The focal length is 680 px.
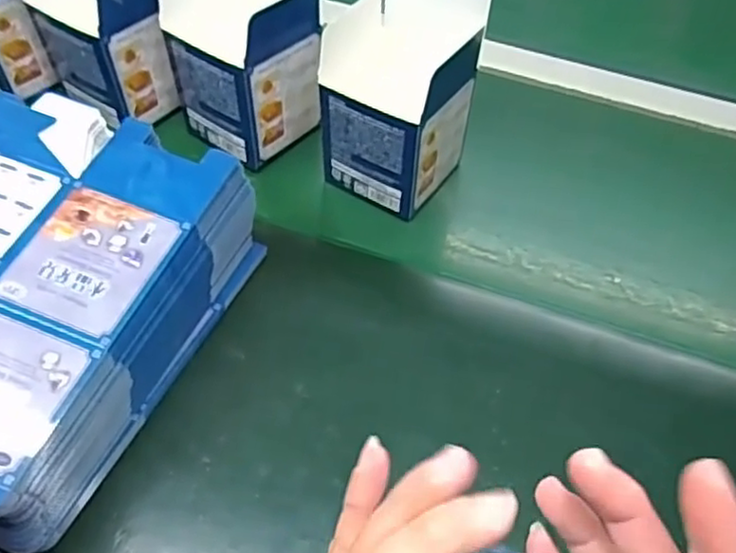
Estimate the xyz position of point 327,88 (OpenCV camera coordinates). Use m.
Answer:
(-0.027, -0.127, 0.475)

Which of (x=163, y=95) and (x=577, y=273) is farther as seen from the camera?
(x=163, y=95)

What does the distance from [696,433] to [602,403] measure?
0.058 meters

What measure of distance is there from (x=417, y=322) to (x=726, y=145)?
335mm

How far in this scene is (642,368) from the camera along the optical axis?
436mm

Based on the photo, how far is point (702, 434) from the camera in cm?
40.4

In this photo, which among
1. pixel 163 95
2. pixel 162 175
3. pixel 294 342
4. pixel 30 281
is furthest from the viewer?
pixel 163 95

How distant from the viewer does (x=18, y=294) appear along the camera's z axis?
37.2 centimetres

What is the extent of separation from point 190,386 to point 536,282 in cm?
25.3

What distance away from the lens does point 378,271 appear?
503 mm

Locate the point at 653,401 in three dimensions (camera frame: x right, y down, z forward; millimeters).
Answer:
(183, 81, 421)

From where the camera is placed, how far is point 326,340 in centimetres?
46.4

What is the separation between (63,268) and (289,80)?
22.8 cm

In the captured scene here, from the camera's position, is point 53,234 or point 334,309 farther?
point 334,309

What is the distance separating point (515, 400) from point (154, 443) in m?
0.230

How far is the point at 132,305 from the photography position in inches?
14.67

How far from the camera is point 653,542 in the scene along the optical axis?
198mm

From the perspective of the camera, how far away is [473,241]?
0.517 m

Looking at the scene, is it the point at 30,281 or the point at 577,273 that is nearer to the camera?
the point at 30,281

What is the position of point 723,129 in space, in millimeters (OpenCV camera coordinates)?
(309, -126, 588)

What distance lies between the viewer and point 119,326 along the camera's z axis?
1.202 feet

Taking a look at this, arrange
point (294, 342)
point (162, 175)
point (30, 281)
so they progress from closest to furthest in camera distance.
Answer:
point (30, 281)
point (162, 175)
point (294, 342)

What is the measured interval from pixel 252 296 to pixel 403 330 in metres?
0.112
